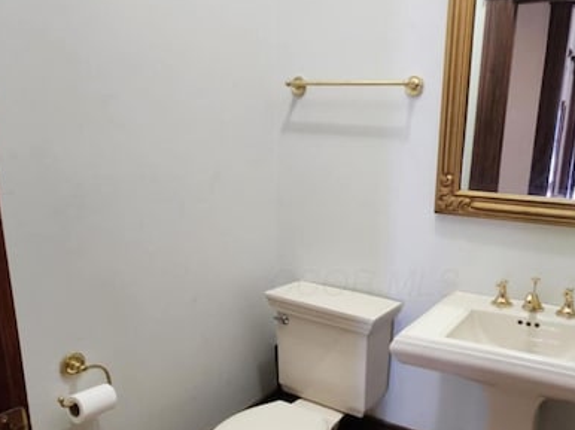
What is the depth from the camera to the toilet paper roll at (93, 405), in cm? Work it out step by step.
Edges: (66, 411), (116, 392)
Actual span across the view ≈ 14.1 cm
Span in pixels = √((116 - 66)² + (411 - 392)²) = 53 px
Focal length ≈ 520 px
Depth = focal length · actual span / span in pixels = 520 · 14.1 / 53 = 138.3 cm
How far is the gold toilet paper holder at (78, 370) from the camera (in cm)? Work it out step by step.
Edges: (78, 352), (78, 416)
Actual span across the view ≈ 17.1 cm
Span in pixels = 416 - 352 = 64 px
Depth = focal length · actual span / span in pixels = 520 · 17.1 / 64 = 138.9 cm
